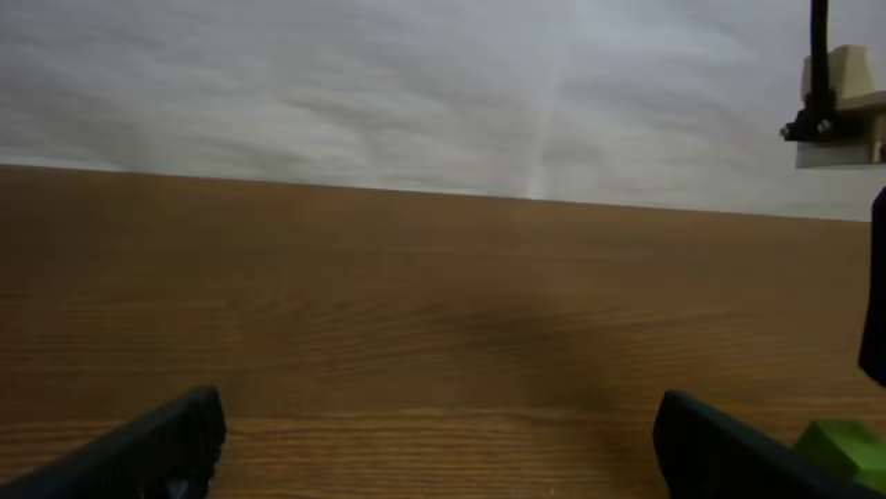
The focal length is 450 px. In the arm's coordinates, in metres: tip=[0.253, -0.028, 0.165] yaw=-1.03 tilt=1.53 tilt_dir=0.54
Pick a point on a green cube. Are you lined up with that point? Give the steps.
Green cube: pixel (843, 447)
Going straight down, the gripper lands: below the image
Error right in the image: about 0.201 m
Error up in the image: about 0.076 m
Image right, in the arm's axes = (cos(yaw), sin(yaw)) = (cos(-1.03), sin(-1.03)) = (0.515, -0.857)
Image up, in the arm's axes = (-sin(yaw), cos(yaw)) = (0.857, 0.515)
Move = error right * image right + error up * image up = 0.201 * (0.515, -0.857) + 0.076 * (0.857, 0.515) = (0.169, -0.133) m
Goal = tip + move = (0.253, -0.028) + (0.169, -0.133) = (0.422, -0.161) m
Length of the move = sqrt(0.169^2 + (-0.133)^2) = 0.215 m
Lined up (within 0.02 m)? 0.215 >= 0.02, so no
